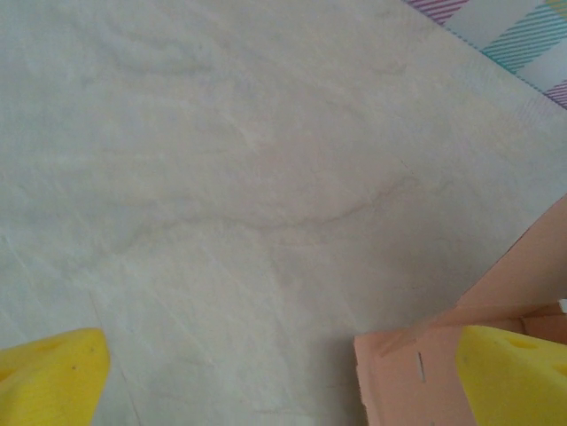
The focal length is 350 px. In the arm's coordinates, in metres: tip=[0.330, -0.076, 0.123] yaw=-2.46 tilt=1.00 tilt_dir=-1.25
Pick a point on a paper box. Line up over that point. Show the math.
Paper box: pixel (410, 386)
Spot straight below the gripper: (180, 364)
Offset right in the picture ≈ 0.160 m
Offset up in the picture ≈ -0.010 m
Picture right, in the arm's axes = (cos(yaw), sin(yaw)) = (cos(-2.46), sin(-2.46)) = (-0.777, -0.630)
Picture up, in the arm's axes = (-sin(yaw), cos(yaw)) = (0.630, -0.777)
Move = offset right · picture right + offset up · picture up = 0.160 · (-0.777, -0.630) + (-0.010) · (0.630, -0.777) = (-0.131, -0.093) m
Goal = tip + move = (0.330, -0.076) + (-0.131, -0.093) = (0.199, -0.169) m
Length of the move = √((-0.131)² + (-0.093)²) = 0.161 m
Already lined up (within 0.02 m)? 0.161 ≥ 0.02, so no
